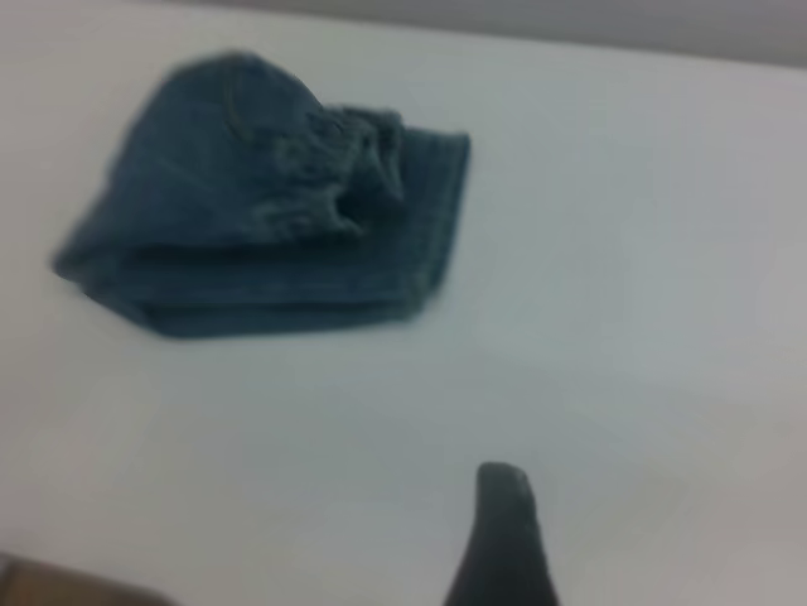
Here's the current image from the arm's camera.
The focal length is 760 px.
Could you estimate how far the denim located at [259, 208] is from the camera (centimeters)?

It's about 55.6 centimeters away.

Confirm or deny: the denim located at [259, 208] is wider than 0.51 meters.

No.

